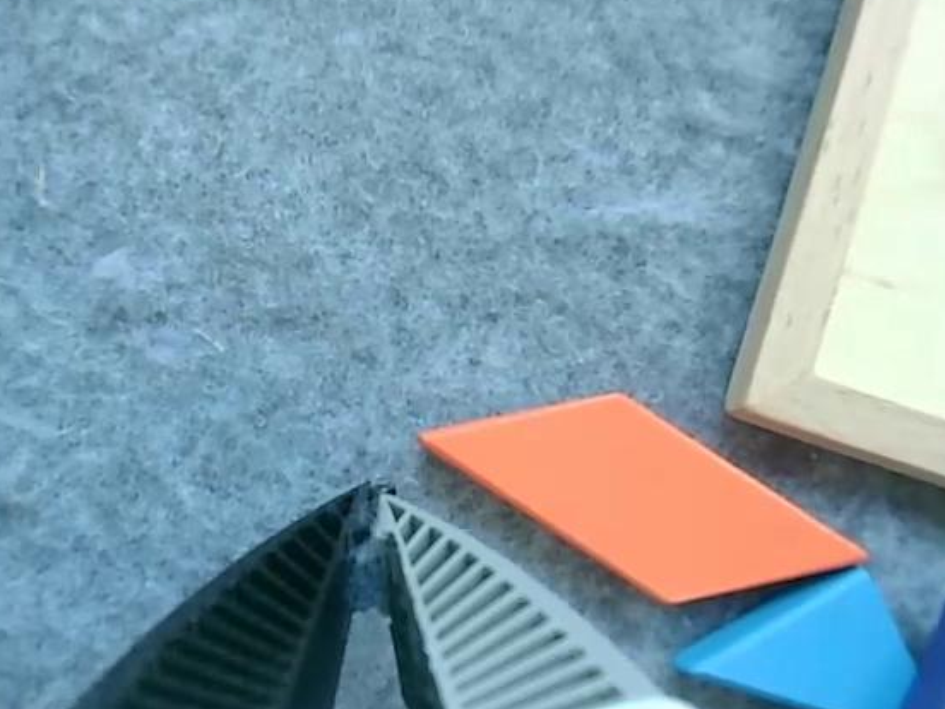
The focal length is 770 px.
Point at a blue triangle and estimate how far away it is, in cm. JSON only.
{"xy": [822, 649], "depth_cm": 12.2}
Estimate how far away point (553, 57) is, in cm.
13.9
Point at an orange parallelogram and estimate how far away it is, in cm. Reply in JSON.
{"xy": [617, 480], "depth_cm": 12.4}
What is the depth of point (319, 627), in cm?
9.7
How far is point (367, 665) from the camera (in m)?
0.129
